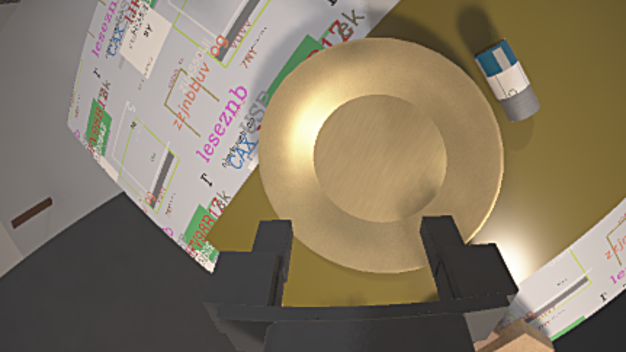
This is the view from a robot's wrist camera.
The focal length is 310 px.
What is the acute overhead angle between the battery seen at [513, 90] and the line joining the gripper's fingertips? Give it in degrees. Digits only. 55
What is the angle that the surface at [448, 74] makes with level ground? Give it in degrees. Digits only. 26
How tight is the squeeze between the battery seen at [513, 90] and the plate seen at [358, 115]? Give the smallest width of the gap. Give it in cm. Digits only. 0.9
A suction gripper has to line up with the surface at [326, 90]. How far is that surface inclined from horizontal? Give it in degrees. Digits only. 25
